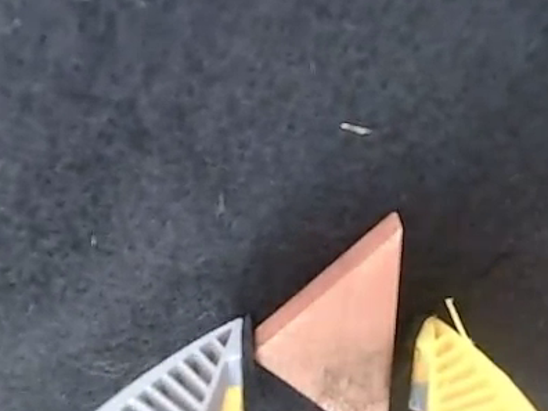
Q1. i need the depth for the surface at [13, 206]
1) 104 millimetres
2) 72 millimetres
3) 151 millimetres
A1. 1)

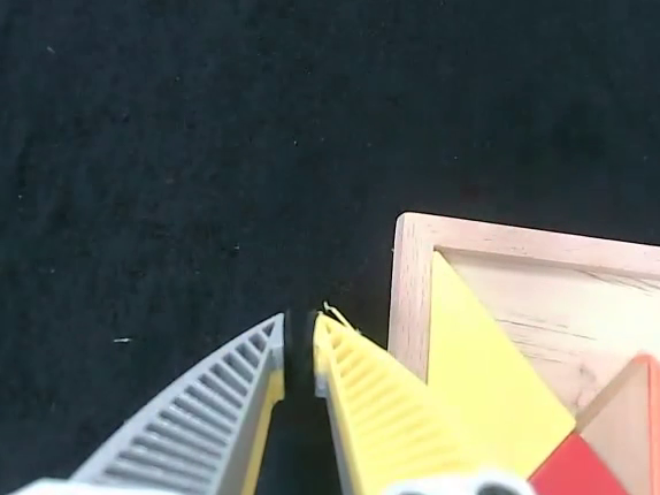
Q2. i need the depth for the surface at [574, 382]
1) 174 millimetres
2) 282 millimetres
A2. 1)

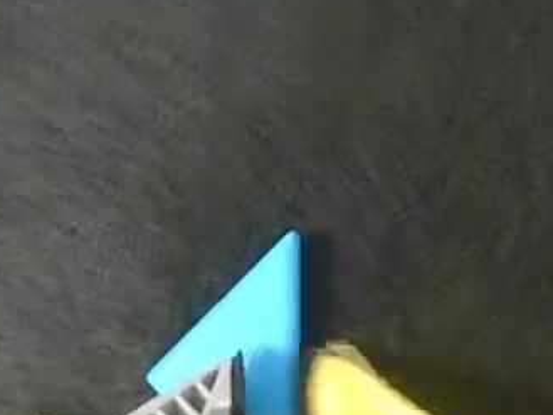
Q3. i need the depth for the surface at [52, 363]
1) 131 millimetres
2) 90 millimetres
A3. 1)

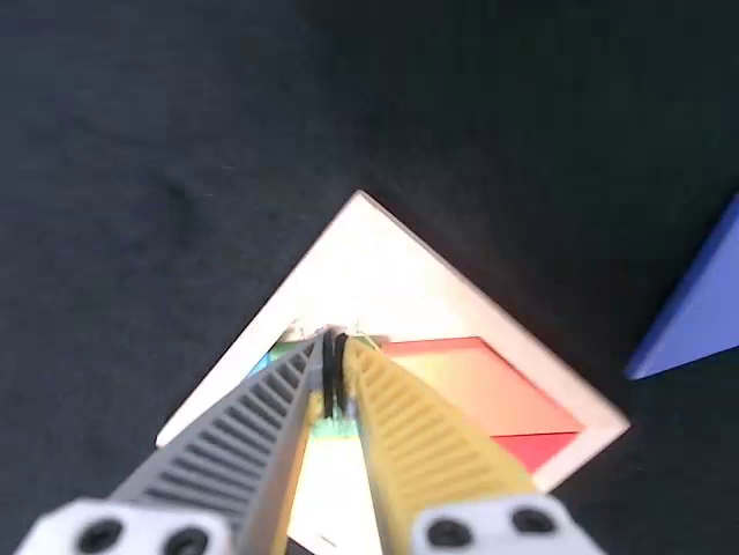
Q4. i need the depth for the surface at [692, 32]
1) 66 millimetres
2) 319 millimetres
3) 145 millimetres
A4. 3)

